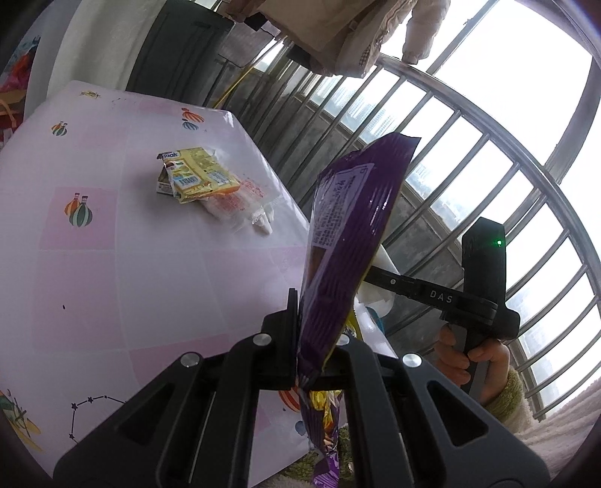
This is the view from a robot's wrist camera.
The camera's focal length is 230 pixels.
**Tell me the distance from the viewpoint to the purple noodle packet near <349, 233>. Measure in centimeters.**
6.6 cm

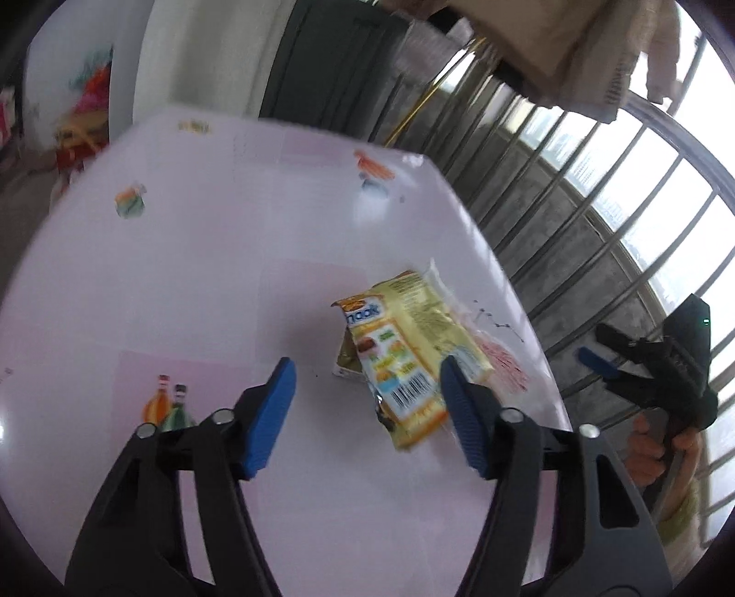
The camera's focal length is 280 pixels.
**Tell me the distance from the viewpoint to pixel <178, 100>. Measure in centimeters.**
44.8 cm

